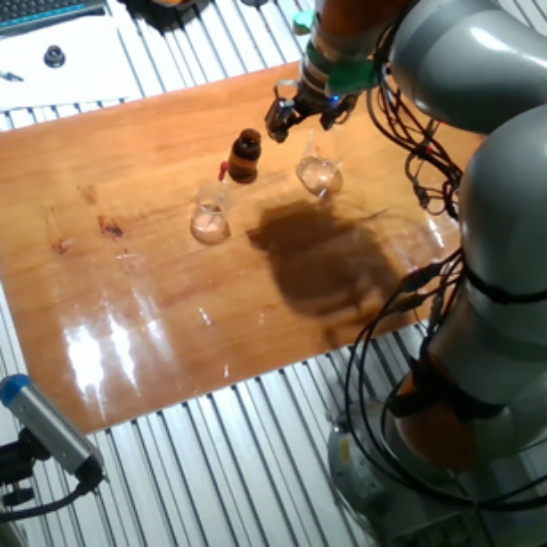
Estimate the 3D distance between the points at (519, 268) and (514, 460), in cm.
33.4
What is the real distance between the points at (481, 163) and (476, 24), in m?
0.18
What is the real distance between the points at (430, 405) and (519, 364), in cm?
12.1
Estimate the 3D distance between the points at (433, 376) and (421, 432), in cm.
7.1
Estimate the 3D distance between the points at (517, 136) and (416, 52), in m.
0.18
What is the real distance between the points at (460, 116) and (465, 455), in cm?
39.6
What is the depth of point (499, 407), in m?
0.90
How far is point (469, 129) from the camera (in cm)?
86.4
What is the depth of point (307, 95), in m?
1.21
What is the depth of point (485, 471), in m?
0.97
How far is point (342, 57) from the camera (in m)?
1.10
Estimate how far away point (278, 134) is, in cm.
130.6
